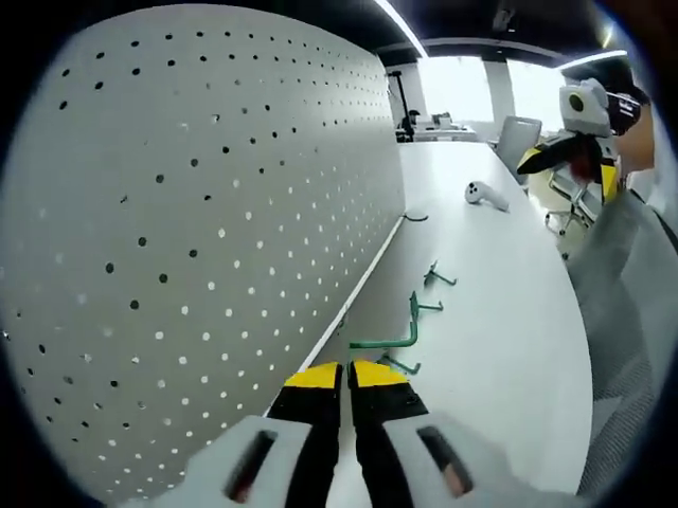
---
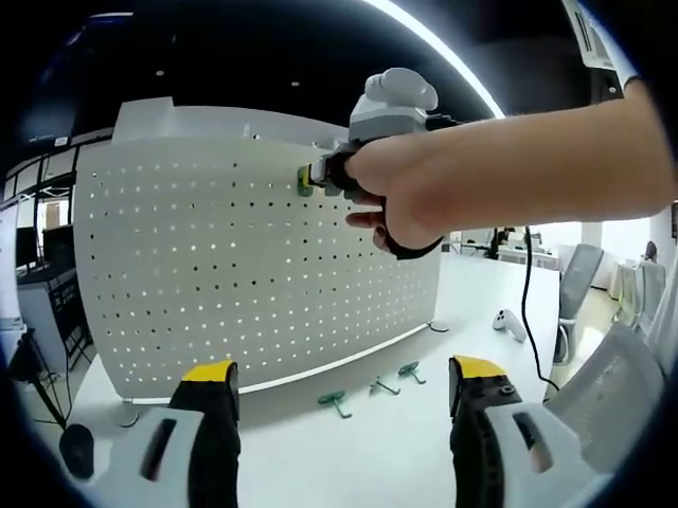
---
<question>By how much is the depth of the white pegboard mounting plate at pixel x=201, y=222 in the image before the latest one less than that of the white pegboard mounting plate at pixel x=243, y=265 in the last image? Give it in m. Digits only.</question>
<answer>0.148</answer>
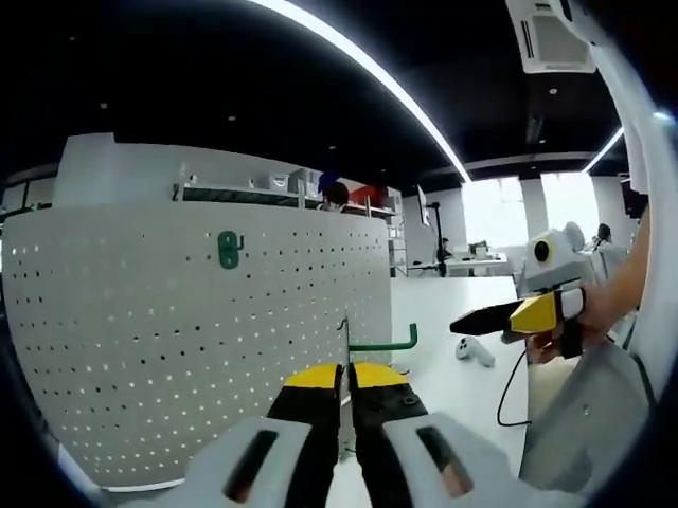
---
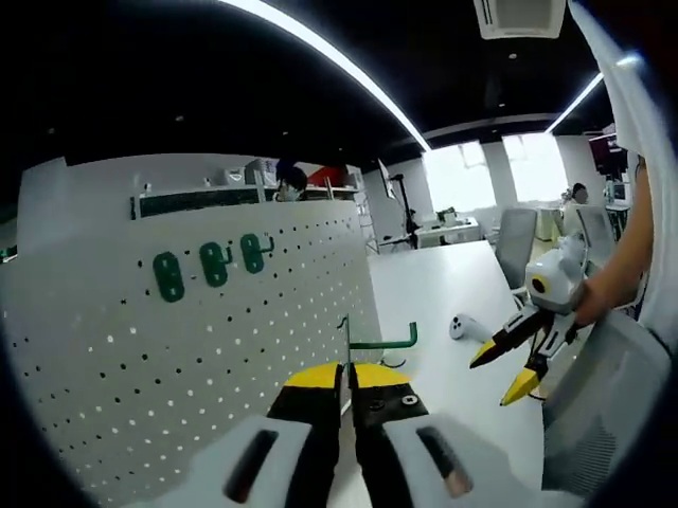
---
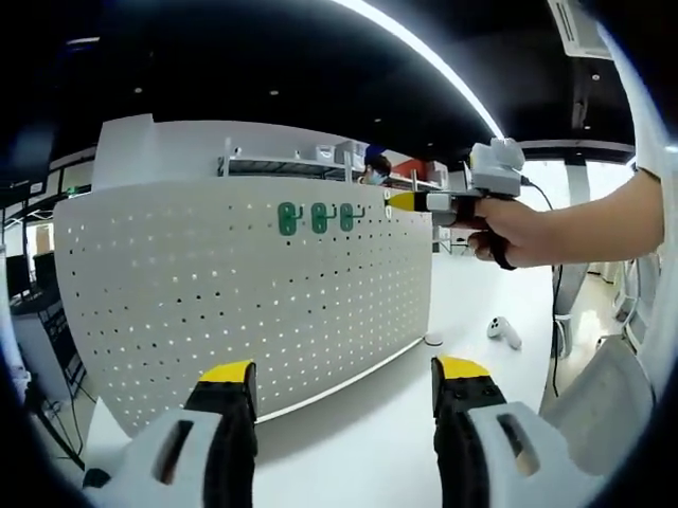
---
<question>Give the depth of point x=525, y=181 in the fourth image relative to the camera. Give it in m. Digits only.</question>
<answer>3.873</answer>
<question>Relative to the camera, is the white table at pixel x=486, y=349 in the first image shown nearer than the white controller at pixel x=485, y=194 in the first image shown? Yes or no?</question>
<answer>Yes</answer>
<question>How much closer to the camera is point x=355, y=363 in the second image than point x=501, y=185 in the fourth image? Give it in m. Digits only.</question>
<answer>3.950</answer>
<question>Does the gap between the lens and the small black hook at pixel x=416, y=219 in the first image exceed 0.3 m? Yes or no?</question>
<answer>Yes</answer>
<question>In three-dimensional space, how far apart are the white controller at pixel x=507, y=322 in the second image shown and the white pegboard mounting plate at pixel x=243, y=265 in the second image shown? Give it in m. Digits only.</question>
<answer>0.608</answer>
